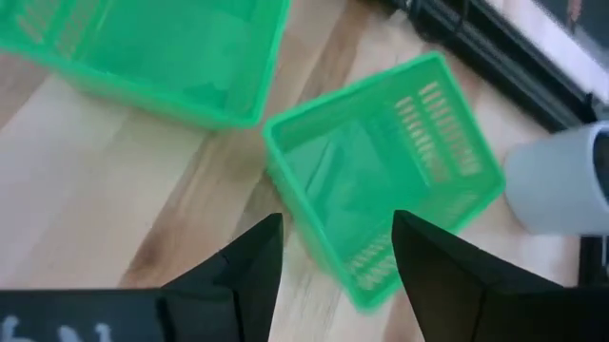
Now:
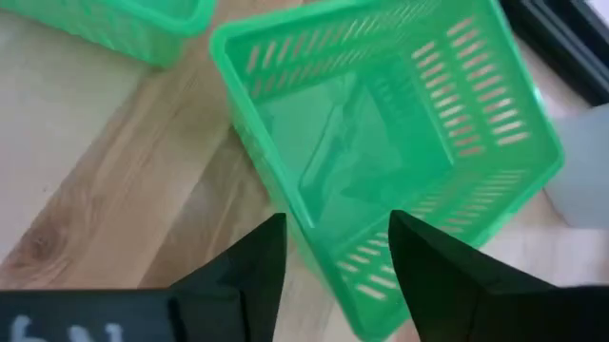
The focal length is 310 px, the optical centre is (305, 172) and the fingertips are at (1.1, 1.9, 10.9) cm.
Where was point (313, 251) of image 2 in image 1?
[324, 254]
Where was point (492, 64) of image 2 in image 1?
[452, 116]
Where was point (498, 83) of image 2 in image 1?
[457, 129]
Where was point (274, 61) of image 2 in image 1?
[298, 128]
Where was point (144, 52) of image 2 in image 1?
[208, 125]
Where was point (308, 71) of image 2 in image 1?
[320, 127]
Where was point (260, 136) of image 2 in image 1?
[290, 179]
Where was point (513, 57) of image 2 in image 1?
[466, 112]
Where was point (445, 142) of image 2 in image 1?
[422, 171]
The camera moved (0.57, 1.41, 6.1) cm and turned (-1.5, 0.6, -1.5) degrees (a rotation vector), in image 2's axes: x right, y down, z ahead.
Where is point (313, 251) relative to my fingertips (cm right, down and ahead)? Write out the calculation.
Match in image 1: (324, 254)
Lens distortion: small
Corrected for the turn = (324, 254) rotated by (1.5, -0.6, 1.5) degrees = (319, 246)
Shift in x = 319 - 313 = 6 px, too small to triangulate
Depth ≈ 10.7 cm
Right of the camera = (x - centre x) × depth / focal length = (313 - 305) × 10.7 / 310 = 0.3 cm
Down from the camera = (y - centre y) × depth / focal length = (251 - 172) × 10.7 / 310 = 2.7 cm
Offset = (right, down, depth) - fingertips = (0.3, 2.7, 10.7) - (1.1, 1.9, 10.9) = (-0.8, 0.8, -0.2) cm
If I closed now, would that point be between the fingertips? yes
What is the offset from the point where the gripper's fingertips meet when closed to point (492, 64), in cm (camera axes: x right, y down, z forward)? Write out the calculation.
Match in image 1: (452, 116)
Lens distortion: small
Corrected for the turn = (452, 116) rotated by (1.5, -0.6, 1.5) degrees = (450, 112)
Shift in y = 112 - 64 = 48 px
Pixels from centre = 112 - 172 = -60 px
Depth = (focal length × move down - pixels from centre × move ahead) / shift = (310 × 1.41 - (-60) × 6.1) / 48 = (437.1 - (-366)) / 48 = 803.1 / 48 = 16.7 cm
Right of the camera ≈ 10.2 cm
Down from the camera ≈ -5.9 cm
Offset = (right, down, depth) - fingertips = (10.2, -5.9, 16.7) - (1.1, 1.9, 10.9) = (9.1, -7.8, 5.8) cm
If I closed now, would that point be between the fingertips? no
